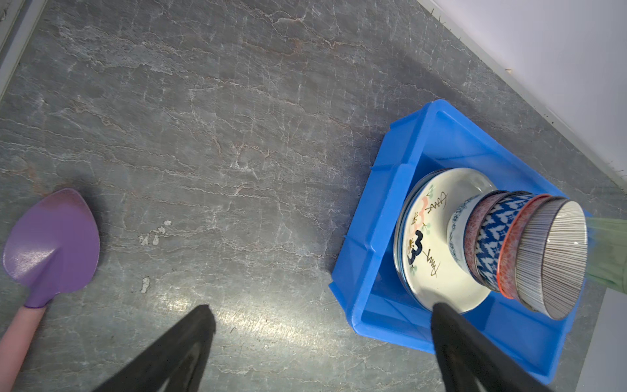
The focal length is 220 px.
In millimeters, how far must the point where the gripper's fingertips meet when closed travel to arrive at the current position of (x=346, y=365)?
310

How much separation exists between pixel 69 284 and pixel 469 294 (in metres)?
0.498

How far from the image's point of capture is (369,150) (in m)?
0.322

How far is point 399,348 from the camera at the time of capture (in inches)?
14.21

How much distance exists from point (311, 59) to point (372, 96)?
0.097m

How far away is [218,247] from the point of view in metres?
0.268

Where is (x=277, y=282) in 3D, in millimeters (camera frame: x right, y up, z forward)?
(-53, -111, 293)

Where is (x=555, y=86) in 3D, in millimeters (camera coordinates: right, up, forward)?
(445, 185, 411)

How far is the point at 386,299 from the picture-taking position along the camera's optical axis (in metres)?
0.332

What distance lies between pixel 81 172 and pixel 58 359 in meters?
0.183

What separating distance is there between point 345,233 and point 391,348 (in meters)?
0.199

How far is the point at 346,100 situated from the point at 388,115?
0.070 m

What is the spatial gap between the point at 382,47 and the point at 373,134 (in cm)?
11.6

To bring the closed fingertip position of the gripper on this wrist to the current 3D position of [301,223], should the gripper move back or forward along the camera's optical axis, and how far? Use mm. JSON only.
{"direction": "forward", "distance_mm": 204}

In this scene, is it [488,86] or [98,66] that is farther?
[488,86]

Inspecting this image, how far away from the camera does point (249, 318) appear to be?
0.285 m

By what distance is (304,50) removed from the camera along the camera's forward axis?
0.937 feet

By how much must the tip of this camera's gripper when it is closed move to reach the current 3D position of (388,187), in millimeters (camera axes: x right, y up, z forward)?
(74, 56, 132)

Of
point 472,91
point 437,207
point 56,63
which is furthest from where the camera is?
point 472,91

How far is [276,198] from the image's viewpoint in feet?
0.938

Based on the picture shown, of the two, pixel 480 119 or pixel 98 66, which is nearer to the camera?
pixel 98 66

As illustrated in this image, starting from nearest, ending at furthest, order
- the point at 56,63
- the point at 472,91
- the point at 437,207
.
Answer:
the point at 56,63 → the point at 437,207 → the point at 472,91

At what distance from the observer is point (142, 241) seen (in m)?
0.244

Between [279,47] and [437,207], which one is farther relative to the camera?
[437,207]

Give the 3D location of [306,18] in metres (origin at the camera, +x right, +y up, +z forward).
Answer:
(-0.014, 0.209, 0.284)

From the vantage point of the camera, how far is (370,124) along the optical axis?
0.320 metres

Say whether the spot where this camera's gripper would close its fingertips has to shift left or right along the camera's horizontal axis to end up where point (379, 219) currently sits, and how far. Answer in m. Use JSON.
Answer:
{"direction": "right", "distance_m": 0.063}
